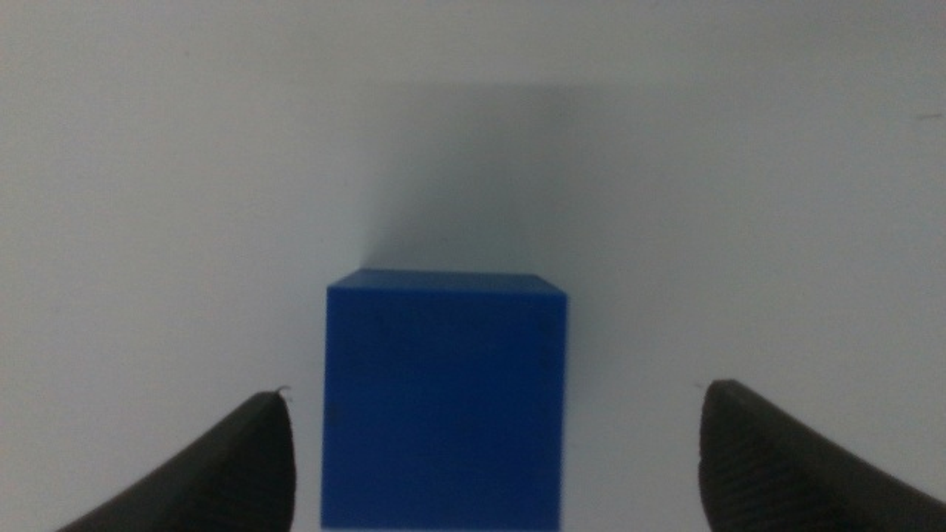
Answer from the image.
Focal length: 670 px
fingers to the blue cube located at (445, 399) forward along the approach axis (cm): 2.6
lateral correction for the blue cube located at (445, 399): left
